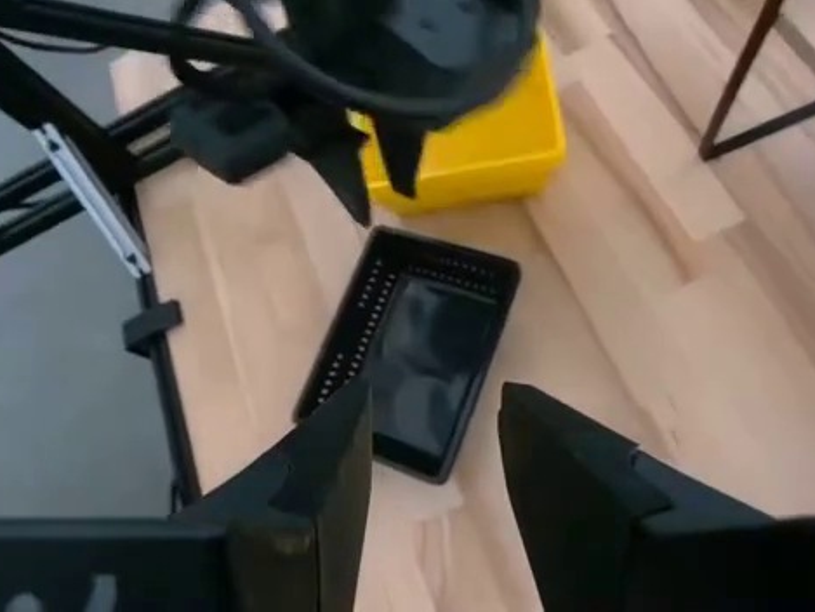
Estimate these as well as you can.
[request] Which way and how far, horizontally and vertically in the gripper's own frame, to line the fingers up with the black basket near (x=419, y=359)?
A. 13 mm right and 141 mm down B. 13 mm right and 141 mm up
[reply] A.
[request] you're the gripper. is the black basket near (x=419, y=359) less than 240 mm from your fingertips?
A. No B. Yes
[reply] A.
